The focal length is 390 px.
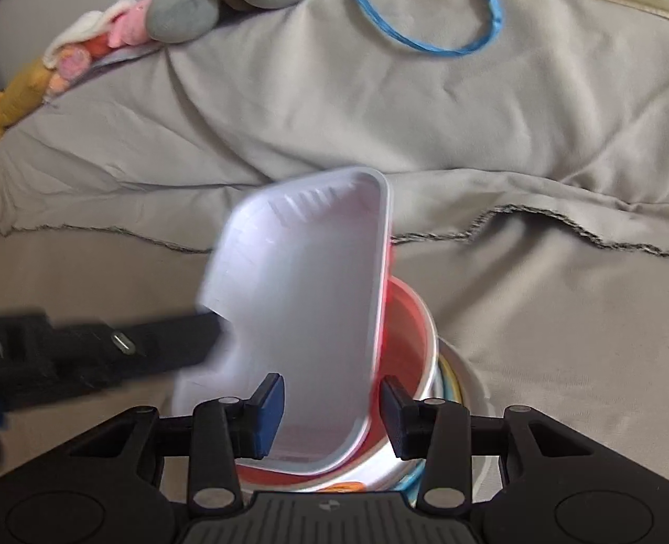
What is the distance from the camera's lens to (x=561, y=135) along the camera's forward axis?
15.40 inches

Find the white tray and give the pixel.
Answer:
(309, 304)

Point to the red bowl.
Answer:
(403, 351)

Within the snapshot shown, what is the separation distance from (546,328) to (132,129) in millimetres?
744

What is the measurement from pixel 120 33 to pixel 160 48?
0.565ft

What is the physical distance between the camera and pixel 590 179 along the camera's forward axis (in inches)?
16.13

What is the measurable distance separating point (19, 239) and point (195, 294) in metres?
0.790

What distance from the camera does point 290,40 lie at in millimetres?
440

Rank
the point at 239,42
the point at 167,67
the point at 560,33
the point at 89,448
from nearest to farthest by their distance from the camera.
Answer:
the point at 89,448 < the point at 560,33 < the point at 239,42 < the point at 167,67

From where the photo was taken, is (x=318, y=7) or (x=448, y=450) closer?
(x=448, y=450)

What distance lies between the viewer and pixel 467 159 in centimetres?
47.0

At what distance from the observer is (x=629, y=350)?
27.4 centimetres

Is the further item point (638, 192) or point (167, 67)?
point (167, 67)

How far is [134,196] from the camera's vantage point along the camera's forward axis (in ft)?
2.400

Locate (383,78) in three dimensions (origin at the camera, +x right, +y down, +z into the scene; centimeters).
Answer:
(6.1, -24.1, 44.4)

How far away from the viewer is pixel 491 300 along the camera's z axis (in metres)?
0.350

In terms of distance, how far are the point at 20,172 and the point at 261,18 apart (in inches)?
38.87

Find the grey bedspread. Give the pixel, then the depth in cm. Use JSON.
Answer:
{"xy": [560, 146], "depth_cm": 40.2}

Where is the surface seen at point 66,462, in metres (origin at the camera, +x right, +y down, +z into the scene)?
(-0.051, 0.036, 0.055)

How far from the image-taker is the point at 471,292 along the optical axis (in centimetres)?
36.6
